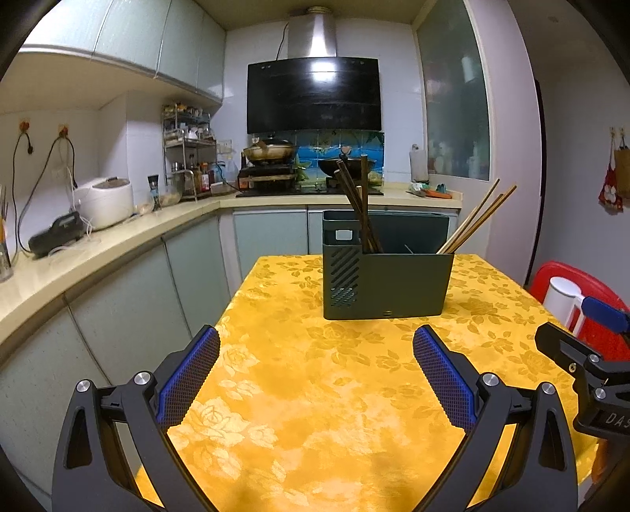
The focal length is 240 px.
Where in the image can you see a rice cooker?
[104,201]

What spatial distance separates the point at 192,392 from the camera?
0.074 meters

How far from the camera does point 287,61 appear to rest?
1.154m

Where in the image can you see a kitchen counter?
(99, 252)

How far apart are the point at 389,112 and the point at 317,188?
0.769 metres

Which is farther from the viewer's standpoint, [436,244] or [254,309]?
[254,309]

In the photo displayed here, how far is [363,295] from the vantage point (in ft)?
1.210

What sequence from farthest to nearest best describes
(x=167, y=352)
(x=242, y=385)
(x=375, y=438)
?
(x=167, y=352), (x=242, y=385), (x=375, y=438)

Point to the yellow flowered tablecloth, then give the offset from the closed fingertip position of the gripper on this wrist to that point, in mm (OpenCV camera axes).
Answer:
[315,414], offset (1, 127, 91)

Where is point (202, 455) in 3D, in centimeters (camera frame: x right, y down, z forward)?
(-11.0, 18.9, 16.1)

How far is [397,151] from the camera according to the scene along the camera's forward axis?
4.777 feet

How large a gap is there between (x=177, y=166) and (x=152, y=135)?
256 mm

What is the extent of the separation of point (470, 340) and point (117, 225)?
1160 mm

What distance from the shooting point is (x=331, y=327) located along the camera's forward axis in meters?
0.369

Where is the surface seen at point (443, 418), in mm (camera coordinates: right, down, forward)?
(139, 169, 194)

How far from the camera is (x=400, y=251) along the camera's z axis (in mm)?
384

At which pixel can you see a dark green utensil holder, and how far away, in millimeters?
(388, 284), 358 millimeters

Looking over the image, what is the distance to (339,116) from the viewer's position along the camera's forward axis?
129.3 cm

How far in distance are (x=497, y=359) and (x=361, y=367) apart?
20.5 cm

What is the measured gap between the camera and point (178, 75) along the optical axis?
837 mm

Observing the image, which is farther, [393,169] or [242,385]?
[393,169]
